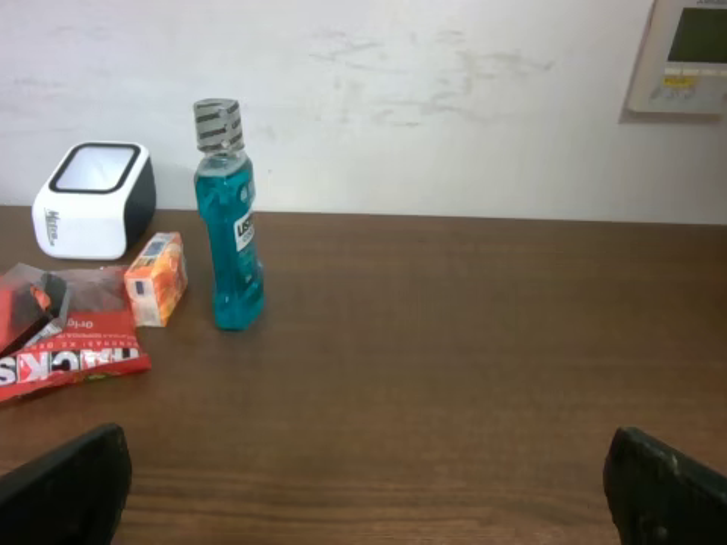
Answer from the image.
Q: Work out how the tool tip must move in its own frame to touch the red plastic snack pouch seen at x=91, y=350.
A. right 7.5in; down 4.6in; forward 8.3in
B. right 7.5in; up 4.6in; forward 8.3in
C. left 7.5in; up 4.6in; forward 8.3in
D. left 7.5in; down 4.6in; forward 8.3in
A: D. left 7.5in; down 4.6in; forward 8.3in
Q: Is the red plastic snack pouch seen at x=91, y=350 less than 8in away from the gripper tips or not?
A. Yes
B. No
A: B. No
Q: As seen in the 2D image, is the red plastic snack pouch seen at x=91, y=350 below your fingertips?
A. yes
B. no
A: B. no
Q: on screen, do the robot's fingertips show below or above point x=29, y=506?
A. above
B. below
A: A. above
